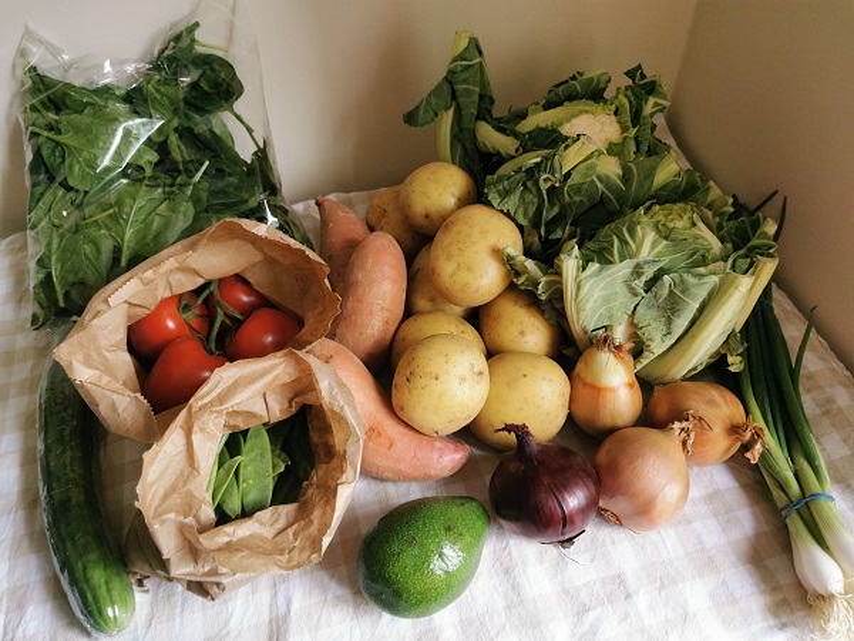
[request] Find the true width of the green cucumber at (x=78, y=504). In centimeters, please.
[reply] 4.2 cm wide.
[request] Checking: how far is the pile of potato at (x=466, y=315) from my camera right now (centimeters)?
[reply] It's 77.5 cm away.
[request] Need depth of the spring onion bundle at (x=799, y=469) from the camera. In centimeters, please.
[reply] Estimated at 69.4 cm.
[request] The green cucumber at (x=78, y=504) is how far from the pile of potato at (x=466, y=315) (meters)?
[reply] Looks like 0.341 m.
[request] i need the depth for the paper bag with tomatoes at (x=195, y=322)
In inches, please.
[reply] Maybe 28.8 in.
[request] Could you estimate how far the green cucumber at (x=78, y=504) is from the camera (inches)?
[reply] The camera is 25.4 in from the green cucumber at (x=78, y=504).
